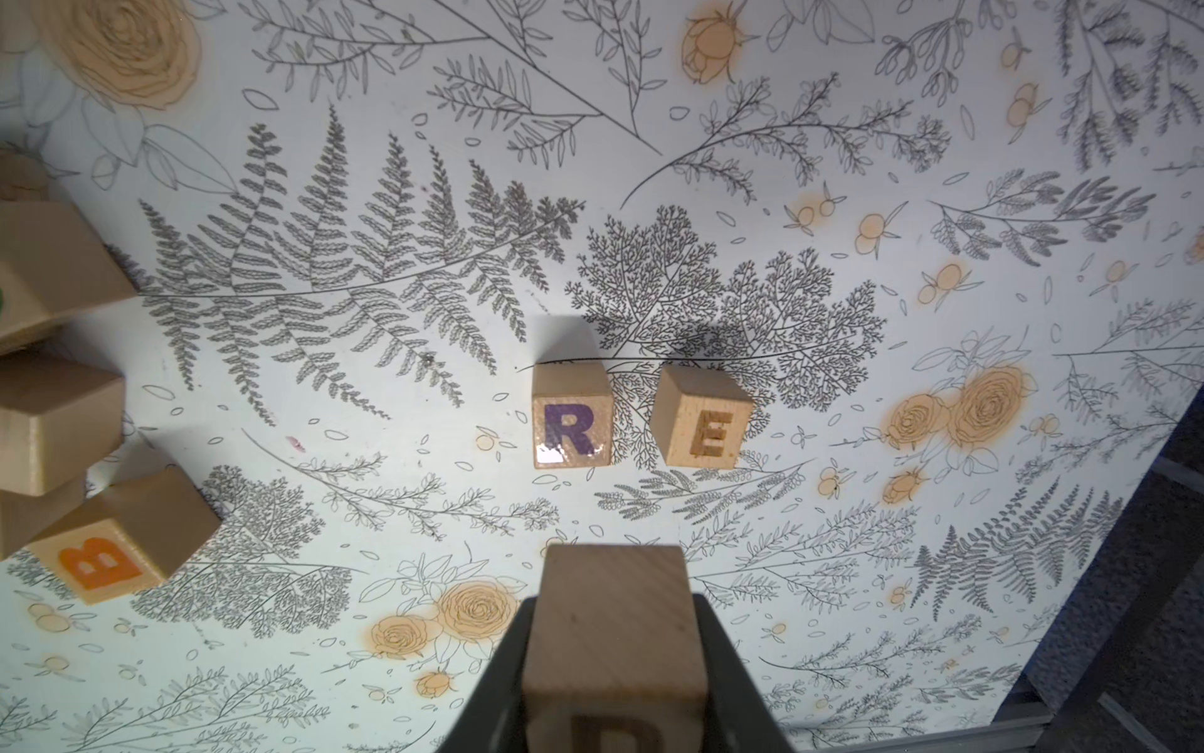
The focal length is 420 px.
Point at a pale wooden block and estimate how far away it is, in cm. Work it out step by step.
Position in the image: (570, 388)
Edges: (532, 416), (612, 413)
Span in pixels = √((612 − 532)² + (416 − 413)²) = 80 px
Real span ≈ 2.9 cm
Distance = focal length × real span ÷ span in pixels = 420 × 2.9 ÷ 80 = 15.2 cm
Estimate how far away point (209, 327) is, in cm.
14.9
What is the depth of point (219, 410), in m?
0.159
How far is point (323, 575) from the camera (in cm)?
19.3
